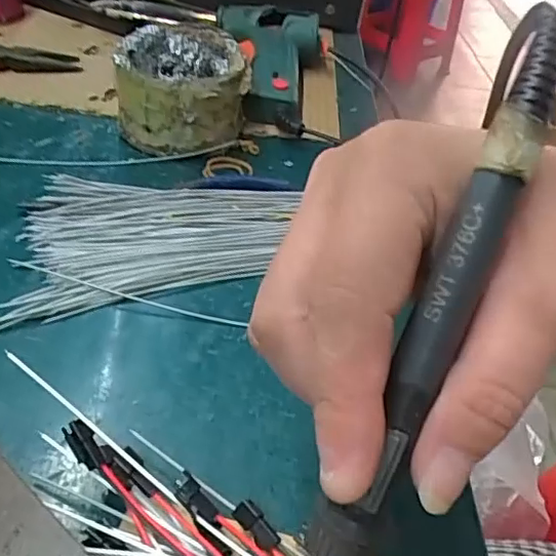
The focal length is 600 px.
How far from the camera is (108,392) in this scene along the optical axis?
10.26 inches

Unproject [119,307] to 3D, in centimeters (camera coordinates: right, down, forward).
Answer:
(-7.8, 1.4, 29.5)

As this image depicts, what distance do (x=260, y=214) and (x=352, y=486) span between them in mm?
237

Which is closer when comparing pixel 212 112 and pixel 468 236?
pixel 468 236

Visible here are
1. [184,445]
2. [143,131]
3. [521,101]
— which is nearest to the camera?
[521,101]

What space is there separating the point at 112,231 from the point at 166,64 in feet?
0.433

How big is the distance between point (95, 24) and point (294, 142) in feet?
0.764

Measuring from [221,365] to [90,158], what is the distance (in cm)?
19.3

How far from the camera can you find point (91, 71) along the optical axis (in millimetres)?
478

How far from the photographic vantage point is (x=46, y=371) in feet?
0.869

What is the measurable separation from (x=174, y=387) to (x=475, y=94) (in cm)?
247.8

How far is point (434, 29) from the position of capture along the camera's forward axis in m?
2.565

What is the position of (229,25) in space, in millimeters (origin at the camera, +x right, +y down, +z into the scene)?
(-42, -217, 511)

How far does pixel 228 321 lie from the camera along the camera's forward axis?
29.7cm

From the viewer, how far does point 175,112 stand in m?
0.378

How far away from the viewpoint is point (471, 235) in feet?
0.458

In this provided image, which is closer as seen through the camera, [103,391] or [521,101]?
[521,101]

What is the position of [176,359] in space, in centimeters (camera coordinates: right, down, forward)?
(-4.7, 3.8, 27.9)

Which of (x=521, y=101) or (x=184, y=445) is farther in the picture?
(x=184, y=445)

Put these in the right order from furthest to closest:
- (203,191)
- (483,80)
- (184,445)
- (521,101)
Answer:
(483,80), (203,191), (184,445), (521,101)

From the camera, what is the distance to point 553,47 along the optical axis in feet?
0.460

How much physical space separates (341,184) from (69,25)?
1.553 feet

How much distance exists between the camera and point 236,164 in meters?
0.406
